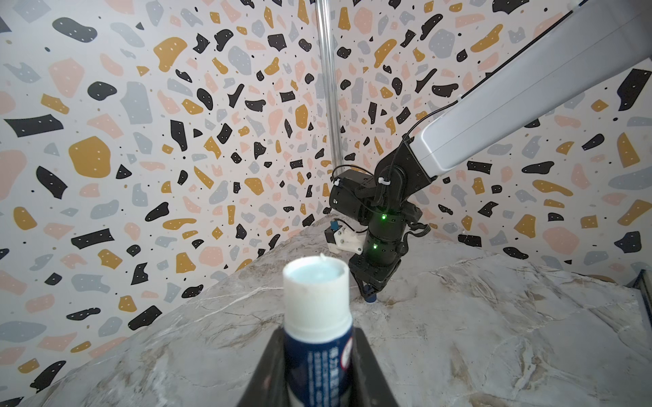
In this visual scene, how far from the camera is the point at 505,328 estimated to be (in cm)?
37.7

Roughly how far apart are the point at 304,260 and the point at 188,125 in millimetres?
544

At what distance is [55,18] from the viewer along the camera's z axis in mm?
349

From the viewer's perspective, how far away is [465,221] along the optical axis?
24.83 inches

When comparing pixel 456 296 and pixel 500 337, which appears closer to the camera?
pixel 500 337

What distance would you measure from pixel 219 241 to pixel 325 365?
59.1 centimetres

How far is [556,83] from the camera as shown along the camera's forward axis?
19.3cm

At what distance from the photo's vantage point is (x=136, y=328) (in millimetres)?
497

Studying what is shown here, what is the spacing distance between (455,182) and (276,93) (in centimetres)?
54.3

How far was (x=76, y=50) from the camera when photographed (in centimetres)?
36.8

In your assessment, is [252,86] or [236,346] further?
[252,86]

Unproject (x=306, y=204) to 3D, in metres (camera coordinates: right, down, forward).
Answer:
(-0.051, -0.032, 0.792)

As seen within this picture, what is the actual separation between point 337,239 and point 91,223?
45.4 cm

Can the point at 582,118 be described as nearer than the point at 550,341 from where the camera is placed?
No

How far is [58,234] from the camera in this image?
0.39 m

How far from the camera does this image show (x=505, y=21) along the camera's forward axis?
46.0 centimetres

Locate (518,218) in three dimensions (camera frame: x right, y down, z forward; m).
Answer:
(0.472, 0.009, 0.545)
